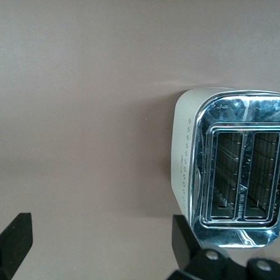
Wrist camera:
From where the picture was taken, the toaster located at [236, 166] is about 35.8 centimetres away.
Relative to the jaws, the side-to-side position of the toaster located at [236, 166] is 18.7 centimetres right.
